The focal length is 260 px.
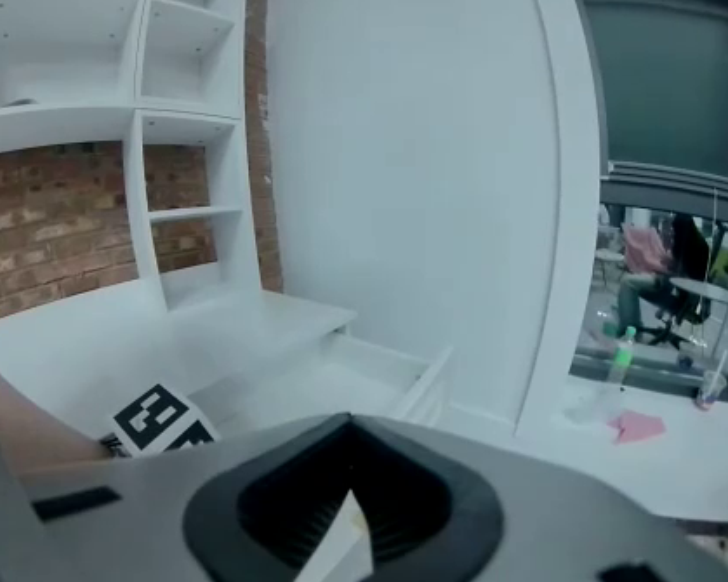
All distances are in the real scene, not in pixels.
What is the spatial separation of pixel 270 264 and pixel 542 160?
3.401ft

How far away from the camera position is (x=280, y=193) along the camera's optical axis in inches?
39.55

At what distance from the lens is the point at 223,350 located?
417mm

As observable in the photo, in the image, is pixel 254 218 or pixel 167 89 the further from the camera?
pixel 254 218

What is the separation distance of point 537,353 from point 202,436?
716 millimetres

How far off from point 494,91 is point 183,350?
87.3cm

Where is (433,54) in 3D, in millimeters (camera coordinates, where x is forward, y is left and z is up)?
(545, -185, 628)

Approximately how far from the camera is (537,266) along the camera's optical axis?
566 millimetres

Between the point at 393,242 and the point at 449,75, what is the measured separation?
0.487 meters

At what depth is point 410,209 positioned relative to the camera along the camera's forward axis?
718mm

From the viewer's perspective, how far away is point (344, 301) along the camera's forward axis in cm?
95.2

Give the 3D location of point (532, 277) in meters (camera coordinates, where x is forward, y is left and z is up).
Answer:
(0.580, -0.414, 0.034)

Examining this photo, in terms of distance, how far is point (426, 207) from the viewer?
27.18 inches

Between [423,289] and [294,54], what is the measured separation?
0.997 m

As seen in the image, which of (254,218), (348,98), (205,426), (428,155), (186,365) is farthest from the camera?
(254,218)

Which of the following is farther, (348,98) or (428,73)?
(348,98)

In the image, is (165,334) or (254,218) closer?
(165,334)

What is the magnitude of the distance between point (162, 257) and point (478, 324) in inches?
39.62

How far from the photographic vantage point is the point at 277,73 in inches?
33.52

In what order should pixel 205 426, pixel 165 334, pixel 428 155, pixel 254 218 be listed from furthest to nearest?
pixel 254 218, pixel 428 155, pixel 165 334, pixel 205 426

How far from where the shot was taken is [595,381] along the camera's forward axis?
0.697 meters

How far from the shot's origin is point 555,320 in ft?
1.817

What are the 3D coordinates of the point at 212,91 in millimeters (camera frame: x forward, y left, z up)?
(625, 465, 617)
